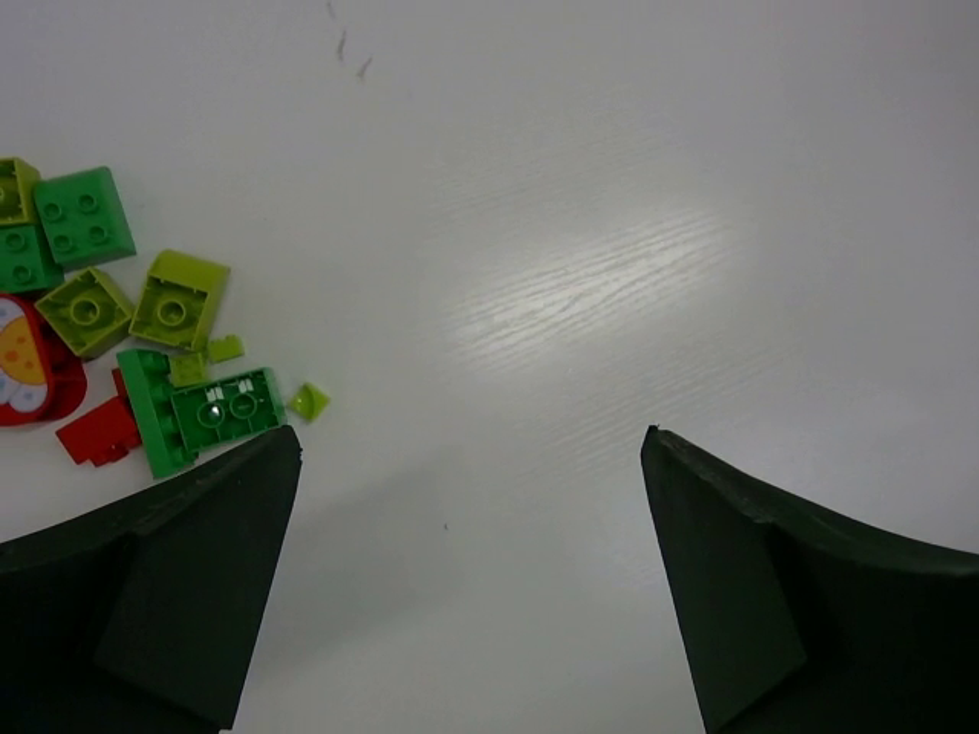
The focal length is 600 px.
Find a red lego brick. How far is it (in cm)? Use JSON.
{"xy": [100, 436], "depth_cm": 27.9}
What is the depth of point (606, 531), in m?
0.348
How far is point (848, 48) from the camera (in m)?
0.383
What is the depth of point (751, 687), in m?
0.088
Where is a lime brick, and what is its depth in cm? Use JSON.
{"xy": [86, 309], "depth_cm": 29.6}
